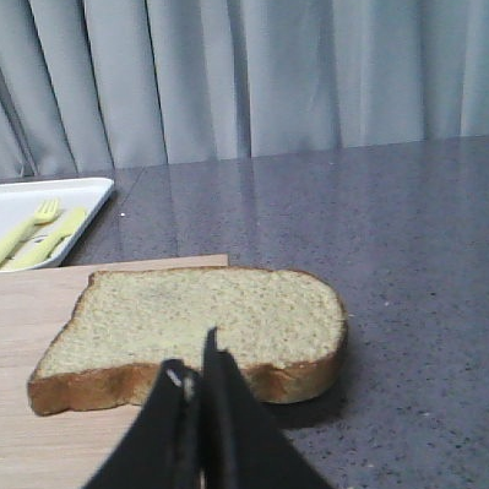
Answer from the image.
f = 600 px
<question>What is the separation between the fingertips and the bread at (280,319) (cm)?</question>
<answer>18.0 cm</answer>
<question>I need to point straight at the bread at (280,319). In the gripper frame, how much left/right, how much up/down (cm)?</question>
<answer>4.1 cm right, then 6.9 cm down</answer>
